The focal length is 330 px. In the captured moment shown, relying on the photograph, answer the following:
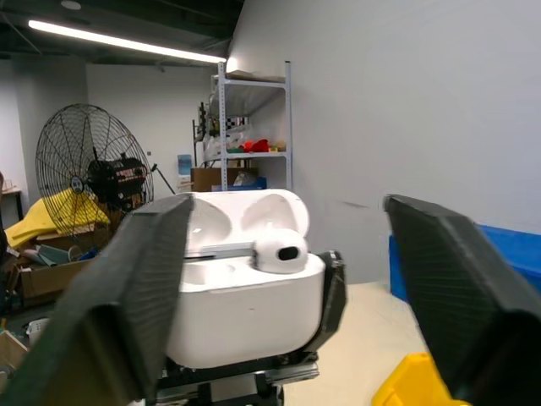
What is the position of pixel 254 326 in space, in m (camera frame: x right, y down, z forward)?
(-0.003, 0.038, 0.101)

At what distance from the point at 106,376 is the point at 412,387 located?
400mm

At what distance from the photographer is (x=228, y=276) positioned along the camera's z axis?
0.099 m

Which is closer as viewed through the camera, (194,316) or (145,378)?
(145,378)

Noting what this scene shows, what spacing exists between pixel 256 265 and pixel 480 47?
1.085m

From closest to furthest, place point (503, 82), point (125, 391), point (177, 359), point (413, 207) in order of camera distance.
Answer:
point (125, 391)
point (413, 207)
point (177, 359)
point (503, 82)

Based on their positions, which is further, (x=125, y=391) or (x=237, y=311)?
(x=237, y=311)

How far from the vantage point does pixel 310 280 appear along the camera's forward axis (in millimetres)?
99

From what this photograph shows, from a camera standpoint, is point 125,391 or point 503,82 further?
point 503,82

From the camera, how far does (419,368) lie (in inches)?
14.33

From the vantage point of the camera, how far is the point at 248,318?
0.099 metres

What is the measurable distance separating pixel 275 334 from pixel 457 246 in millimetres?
62

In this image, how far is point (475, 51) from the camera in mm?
916

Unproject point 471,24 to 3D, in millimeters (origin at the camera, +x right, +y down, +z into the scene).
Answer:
(579, -501, 928)

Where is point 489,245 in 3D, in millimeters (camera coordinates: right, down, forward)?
(45, 9, 66)

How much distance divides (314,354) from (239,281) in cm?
5.7

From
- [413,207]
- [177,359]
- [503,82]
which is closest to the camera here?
[413,207]

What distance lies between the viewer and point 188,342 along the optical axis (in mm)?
99

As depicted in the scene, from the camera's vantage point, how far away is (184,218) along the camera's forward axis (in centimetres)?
8.6

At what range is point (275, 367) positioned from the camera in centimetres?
12.8

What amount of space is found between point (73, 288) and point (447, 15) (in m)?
1.258

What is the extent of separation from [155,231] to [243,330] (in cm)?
4.8

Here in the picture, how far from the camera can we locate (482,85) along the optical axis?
0.895 m
